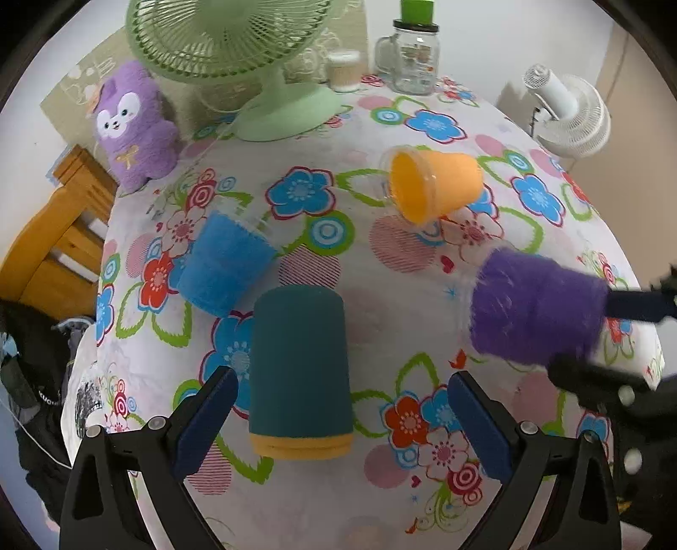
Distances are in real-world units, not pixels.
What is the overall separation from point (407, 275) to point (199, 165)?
334 mm

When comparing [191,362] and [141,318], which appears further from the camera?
[141,318]

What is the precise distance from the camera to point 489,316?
0.116m

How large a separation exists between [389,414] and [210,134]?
0.478m

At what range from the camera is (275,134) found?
0.995 ft

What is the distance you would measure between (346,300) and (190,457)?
0.542ft

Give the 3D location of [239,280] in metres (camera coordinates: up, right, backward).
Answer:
(0.011, -0.077, -0.187)

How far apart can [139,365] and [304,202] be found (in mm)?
249

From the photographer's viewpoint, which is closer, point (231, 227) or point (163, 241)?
point (231, 227)

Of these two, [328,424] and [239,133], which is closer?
[328,424]

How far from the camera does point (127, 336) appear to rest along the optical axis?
21.9 centimetres

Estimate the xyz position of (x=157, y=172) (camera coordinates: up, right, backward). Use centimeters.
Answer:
(19.6, -29.3, -30.5)

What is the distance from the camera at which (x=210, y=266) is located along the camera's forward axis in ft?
0.564

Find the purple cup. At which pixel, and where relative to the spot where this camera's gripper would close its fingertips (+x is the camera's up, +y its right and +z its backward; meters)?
[538, 309], offset (0.028, 0.090, 0.037)

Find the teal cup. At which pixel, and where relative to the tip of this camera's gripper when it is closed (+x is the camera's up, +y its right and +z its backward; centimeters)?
(299, 372), offset (-1.0, -2.3, -1.1)

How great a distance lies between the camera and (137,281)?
0.802 feet

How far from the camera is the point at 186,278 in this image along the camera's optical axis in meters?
0.174

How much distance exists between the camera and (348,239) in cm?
23.2

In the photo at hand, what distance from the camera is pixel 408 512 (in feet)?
0.469
